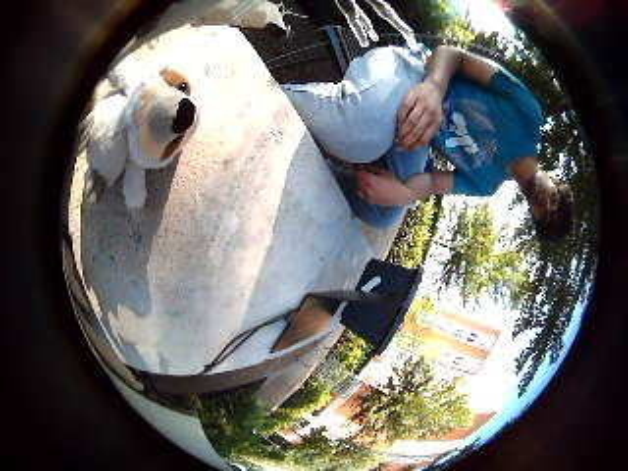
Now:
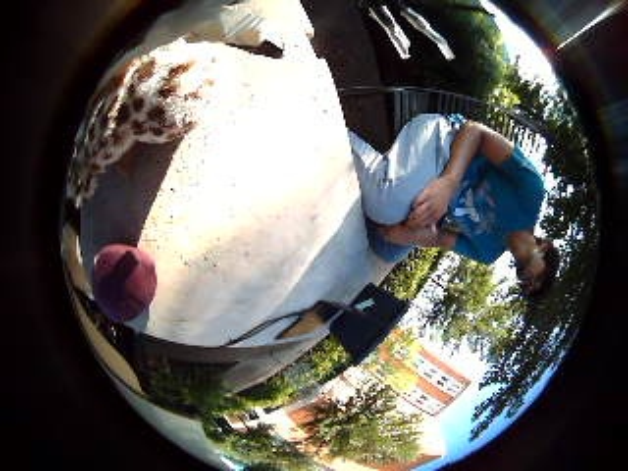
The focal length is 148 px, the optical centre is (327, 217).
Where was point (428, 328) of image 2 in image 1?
[445, 290]
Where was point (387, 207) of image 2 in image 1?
[350, 132]
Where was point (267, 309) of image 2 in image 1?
[226, 319]
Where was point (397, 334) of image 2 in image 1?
[416, 304]
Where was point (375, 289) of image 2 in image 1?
[379, 264]
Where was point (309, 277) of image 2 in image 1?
[270, 267]
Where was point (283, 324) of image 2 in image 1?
[270, 333]
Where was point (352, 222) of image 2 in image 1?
[309, 171]
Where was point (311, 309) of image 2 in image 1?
[298, 307]
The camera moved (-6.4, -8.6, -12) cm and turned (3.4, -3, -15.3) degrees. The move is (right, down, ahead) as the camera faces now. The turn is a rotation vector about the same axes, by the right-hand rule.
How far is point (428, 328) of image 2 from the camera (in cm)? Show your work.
In image 1: (445, 290)
Lens distortion: too large to triangulate
Depth: about 364.1 cm
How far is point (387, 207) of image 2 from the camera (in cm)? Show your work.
In image 1: (350, 132)
Lens distortion: too large to triangulate
Depth: about 34.8 cm
